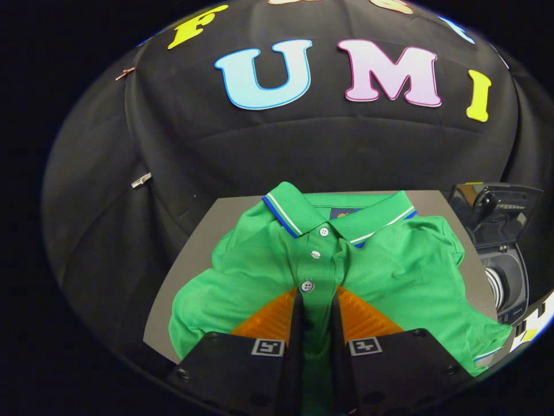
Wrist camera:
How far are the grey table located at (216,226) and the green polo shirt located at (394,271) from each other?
roughly 26.2 cm
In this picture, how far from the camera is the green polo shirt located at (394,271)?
roughly 12.3 cm
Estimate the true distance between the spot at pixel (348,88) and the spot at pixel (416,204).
roughly 51.4 cm
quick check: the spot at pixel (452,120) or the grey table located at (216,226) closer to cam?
the grey table located at (216,226)
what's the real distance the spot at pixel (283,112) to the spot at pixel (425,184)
roughly 69.6 cm
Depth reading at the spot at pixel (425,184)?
roughly 62.8 cm
